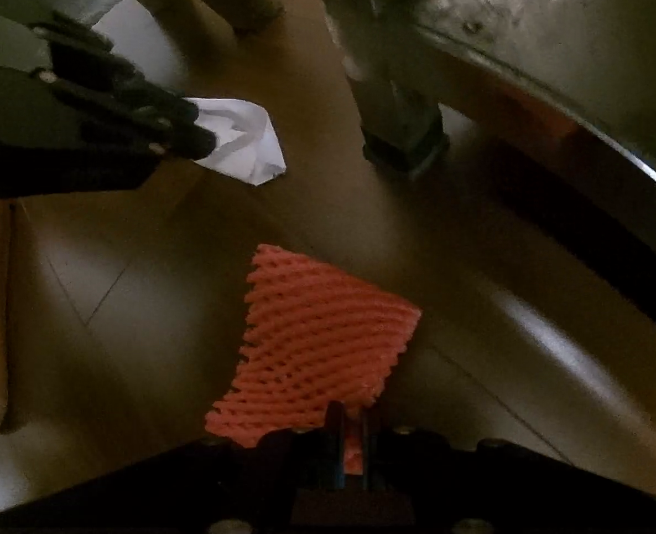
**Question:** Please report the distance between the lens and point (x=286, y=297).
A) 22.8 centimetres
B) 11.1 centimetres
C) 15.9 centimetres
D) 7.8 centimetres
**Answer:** C

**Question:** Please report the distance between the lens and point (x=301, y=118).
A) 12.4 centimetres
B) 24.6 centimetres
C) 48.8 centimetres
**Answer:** B

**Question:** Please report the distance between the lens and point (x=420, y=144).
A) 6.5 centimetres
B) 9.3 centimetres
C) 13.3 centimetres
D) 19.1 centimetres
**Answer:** D

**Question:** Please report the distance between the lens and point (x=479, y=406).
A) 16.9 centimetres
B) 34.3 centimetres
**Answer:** A

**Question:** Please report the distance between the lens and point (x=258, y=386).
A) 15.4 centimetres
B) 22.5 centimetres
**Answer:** A

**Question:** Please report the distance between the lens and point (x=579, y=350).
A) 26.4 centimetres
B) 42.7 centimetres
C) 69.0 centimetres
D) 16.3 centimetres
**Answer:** D

